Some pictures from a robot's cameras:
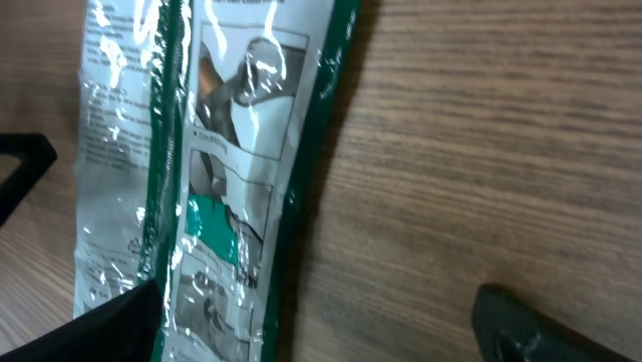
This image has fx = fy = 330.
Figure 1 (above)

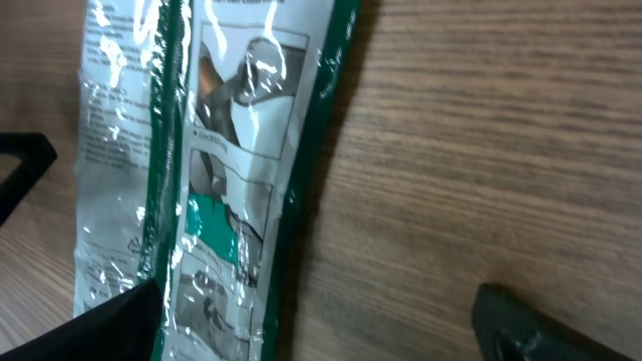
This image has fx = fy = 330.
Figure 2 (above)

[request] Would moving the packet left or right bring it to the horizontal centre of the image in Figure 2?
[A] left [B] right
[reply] [B]
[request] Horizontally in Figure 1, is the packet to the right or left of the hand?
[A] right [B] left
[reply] [B]
